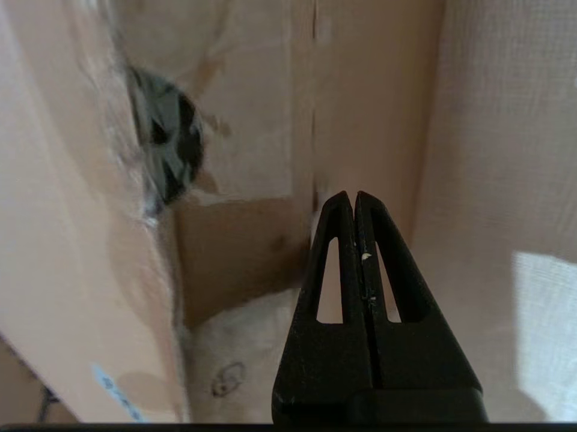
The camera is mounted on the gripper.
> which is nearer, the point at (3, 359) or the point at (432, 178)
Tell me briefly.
The closer one is the point at (432, 178).
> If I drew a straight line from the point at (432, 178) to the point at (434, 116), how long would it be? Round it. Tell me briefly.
Best guess: 0.03 meters.
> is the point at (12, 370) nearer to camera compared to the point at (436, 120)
Nope.
